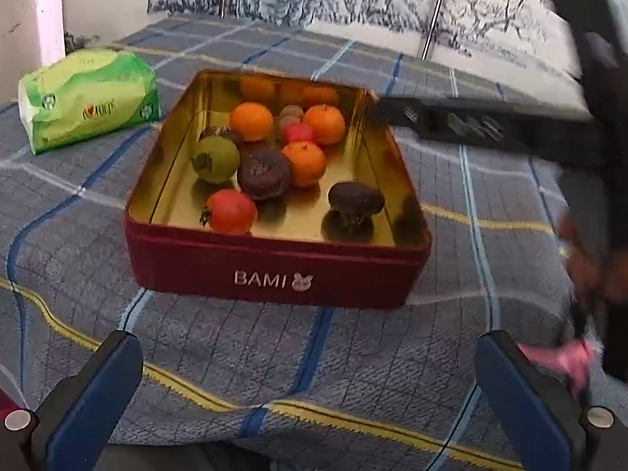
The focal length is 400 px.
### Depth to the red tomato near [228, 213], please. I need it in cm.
25cm.

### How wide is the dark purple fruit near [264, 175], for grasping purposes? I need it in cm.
4cm.

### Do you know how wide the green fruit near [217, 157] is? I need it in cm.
3cm.

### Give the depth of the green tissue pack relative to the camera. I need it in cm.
31cm.

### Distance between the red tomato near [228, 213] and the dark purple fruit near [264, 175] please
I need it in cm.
5cm.

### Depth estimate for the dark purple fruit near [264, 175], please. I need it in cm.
29cm.

